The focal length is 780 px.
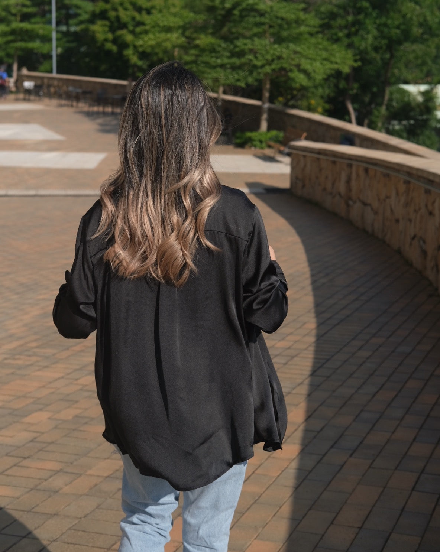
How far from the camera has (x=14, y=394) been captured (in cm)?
490

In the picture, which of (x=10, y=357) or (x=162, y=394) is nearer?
(x=162, y=394)

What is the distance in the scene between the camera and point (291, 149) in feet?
46.6

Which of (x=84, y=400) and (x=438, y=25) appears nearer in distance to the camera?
(x=84, y=400)

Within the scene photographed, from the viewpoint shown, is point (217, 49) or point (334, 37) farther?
point (334, 37)

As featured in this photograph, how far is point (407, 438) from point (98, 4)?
46.4 m

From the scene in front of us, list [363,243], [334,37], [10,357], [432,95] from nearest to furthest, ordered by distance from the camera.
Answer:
1. [10,357]
2. [363,243]
3. [334,37]
4. [432,95]

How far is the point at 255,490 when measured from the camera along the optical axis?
366cm

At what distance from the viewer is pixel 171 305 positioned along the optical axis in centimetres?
190

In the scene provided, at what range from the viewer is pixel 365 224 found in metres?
10.9

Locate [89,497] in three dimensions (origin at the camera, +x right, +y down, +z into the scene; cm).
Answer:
(-60, 102, 358)

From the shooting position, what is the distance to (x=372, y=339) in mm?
5980

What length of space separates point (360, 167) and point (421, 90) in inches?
1291

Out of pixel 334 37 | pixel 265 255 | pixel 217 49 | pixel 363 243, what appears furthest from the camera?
pixel 334 37

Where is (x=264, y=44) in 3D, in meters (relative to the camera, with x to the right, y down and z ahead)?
(1.19, -6.19, 20.83)

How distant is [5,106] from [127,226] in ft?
121

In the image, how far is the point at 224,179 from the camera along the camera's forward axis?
14.6 m

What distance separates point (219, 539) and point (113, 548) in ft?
4.04

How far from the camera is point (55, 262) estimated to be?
28.7 feet

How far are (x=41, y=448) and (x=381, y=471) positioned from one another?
1.76 meters

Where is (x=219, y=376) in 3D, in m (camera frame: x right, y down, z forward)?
(0.00, 0.25, 1.95)

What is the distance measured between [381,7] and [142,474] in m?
34.9

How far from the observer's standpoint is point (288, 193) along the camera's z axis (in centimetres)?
1483
